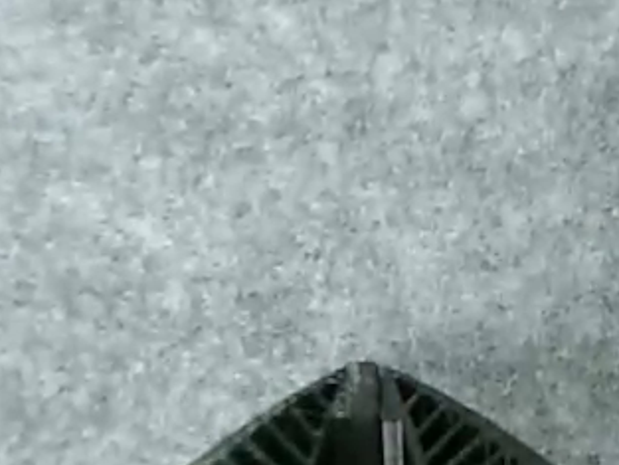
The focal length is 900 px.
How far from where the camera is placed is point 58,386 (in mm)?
137

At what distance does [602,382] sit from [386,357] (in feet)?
0.107

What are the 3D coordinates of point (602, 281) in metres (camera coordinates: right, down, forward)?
(0.044, 0.007, 0.132)

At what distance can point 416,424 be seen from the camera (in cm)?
11.4

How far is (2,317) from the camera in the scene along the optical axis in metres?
0.138

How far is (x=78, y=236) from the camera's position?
138 millimetres

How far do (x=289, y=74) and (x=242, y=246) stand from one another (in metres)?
0.028

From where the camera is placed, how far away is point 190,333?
136 millimetres

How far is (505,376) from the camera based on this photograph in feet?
0.432

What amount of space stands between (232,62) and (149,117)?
0.050ft

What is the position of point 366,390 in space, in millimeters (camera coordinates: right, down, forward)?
(8, 21, 118)

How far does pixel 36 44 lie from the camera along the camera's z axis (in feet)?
0.465

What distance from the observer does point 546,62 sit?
136mm

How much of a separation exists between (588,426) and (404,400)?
32mm

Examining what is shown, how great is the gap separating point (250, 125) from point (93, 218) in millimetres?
27

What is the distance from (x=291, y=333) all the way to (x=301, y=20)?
48 mm

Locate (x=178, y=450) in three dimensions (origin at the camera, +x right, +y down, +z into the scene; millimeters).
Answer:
(-19, 32, 134)

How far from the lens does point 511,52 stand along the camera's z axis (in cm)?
13.7
